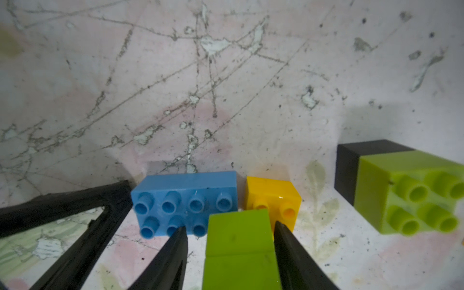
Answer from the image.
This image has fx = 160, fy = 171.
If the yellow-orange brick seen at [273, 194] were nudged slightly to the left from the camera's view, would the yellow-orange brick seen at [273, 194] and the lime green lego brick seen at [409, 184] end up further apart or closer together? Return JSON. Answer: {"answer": "further apart"}
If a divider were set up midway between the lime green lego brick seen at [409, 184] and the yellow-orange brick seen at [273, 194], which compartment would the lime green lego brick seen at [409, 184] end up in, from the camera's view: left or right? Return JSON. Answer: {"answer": "right"}
